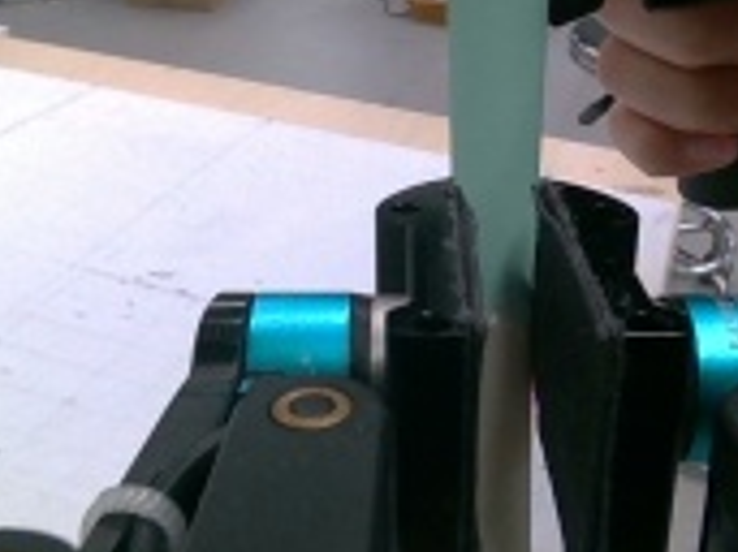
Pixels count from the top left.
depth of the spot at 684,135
about 214 mm

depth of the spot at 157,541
about 62 mm

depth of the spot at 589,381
about 81 mm

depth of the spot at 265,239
about 446 mm

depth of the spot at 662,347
about 77 mm

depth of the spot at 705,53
about 191 mm

